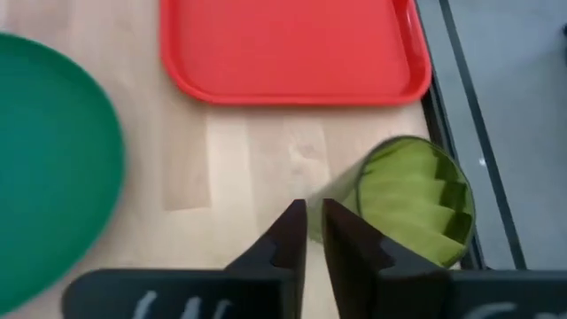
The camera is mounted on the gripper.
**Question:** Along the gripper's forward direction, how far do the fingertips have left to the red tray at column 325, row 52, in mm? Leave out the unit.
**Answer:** 309

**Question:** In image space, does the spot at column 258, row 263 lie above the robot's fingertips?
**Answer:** no

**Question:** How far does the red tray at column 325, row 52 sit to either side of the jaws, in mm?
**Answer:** right: 42

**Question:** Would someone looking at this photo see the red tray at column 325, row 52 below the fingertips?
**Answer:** no

